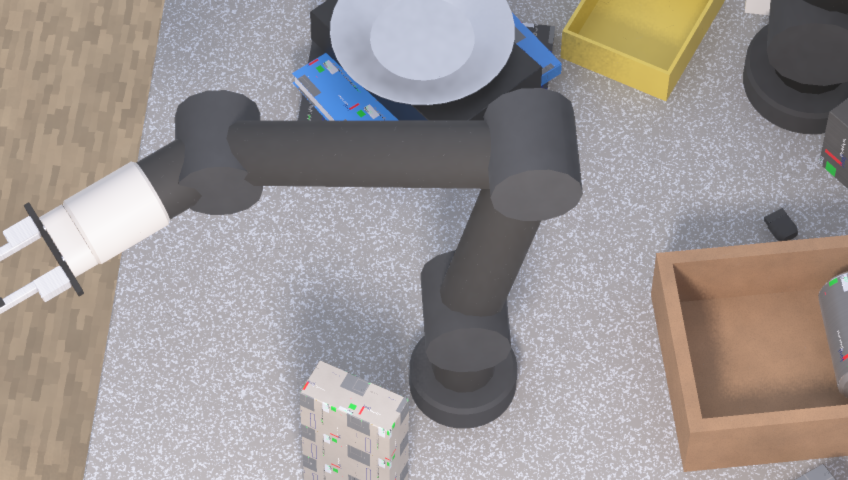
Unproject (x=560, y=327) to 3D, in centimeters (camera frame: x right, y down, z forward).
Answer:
(13.3, 8.5, 298.8)

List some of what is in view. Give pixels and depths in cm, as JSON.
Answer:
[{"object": "plug", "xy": [781, 225], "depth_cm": 304.0}]

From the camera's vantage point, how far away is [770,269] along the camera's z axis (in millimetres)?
2971

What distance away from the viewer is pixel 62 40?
414.3 cm

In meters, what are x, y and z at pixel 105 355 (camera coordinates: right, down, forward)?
(-0.309, 0.112, 2.967)

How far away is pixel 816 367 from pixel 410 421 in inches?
15.64

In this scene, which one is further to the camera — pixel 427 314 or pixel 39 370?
pixel 39 370

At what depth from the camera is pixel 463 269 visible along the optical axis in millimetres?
2751

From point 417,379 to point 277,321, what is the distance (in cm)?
16.5

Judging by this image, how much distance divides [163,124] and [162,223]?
35.4 cm

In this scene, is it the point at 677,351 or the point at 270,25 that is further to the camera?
the point at 270,25

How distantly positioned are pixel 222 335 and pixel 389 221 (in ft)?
0.689

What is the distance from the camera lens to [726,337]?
2.980 m

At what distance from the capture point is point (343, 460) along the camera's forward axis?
9.208ft

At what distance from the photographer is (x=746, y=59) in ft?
10.266

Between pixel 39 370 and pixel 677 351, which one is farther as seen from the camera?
pixel 39 370

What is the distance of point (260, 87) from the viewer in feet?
10.315

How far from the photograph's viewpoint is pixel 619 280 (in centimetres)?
301.9
